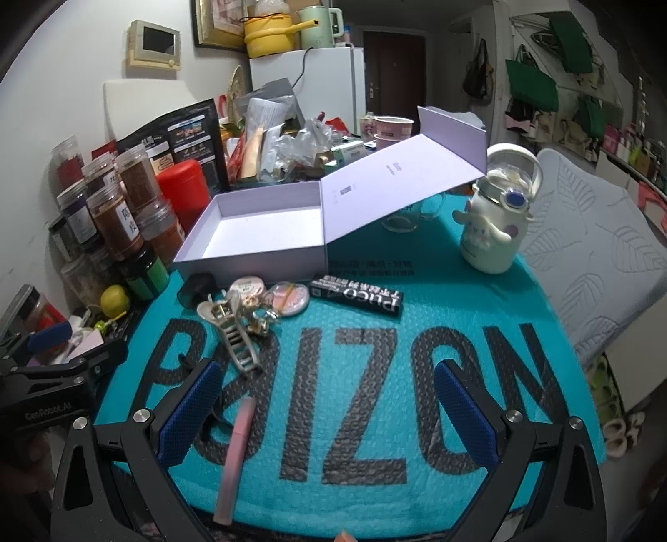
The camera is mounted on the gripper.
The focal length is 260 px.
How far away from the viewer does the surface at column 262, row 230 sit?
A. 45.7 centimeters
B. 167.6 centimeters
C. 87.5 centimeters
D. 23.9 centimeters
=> A
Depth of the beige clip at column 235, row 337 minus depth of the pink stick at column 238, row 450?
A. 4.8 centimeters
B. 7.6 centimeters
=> B
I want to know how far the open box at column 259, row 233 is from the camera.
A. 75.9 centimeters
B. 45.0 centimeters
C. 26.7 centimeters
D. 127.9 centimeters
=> B
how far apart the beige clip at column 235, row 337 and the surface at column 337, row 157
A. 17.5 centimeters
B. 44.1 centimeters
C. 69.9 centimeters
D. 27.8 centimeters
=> B
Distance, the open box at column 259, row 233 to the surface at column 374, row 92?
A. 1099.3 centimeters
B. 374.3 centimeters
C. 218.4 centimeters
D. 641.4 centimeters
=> B
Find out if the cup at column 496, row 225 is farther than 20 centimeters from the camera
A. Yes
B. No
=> A
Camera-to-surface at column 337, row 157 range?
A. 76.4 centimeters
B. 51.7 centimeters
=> B
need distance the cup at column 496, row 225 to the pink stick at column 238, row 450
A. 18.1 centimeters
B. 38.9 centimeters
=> B
